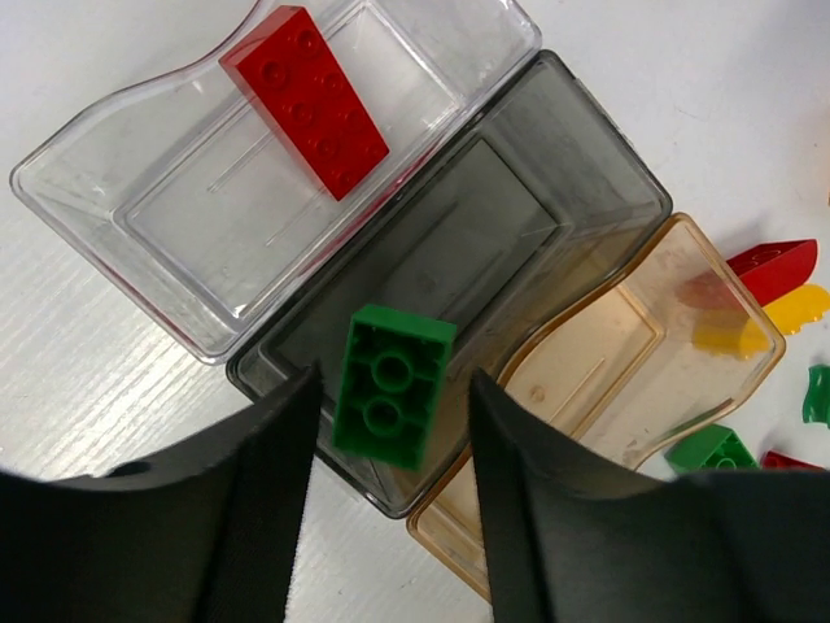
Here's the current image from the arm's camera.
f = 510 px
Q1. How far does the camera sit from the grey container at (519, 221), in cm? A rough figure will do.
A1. 25 cm

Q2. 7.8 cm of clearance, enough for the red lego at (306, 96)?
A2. Yep

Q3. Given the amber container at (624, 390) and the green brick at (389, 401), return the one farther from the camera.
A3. The amber container

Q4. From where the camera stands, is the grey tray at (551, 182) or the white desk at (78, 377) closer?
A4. The white desk

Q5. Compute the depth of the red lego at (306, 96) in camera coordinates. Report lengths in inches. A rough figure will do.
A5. 7 in

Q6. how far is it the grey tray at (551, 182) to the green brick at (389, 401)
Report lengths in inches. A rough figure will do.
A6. 6 in

